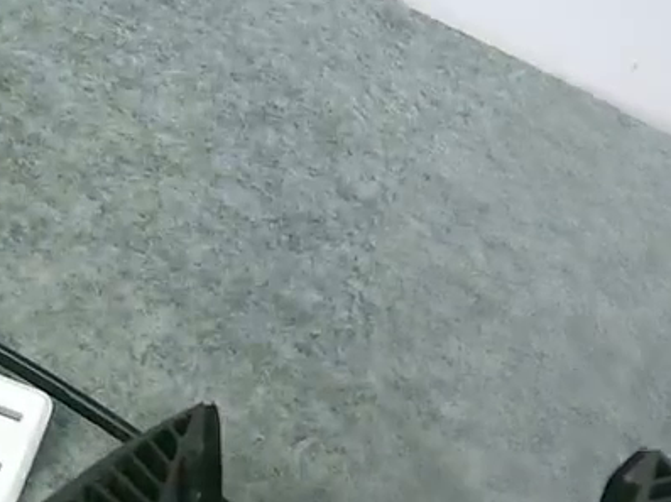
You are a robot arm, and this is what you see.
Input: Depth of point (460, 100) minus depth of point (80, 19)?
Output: 2.9 inches
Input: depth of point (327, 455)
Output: 8.6 inches
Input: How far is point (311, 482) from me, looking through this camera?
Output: 8.3 inches
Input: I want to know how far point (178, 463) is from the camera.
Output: 4.1 inches
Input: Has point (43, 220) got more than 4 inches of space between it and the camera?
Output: yep
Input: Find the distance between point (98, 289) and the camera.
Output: 8.6 inches
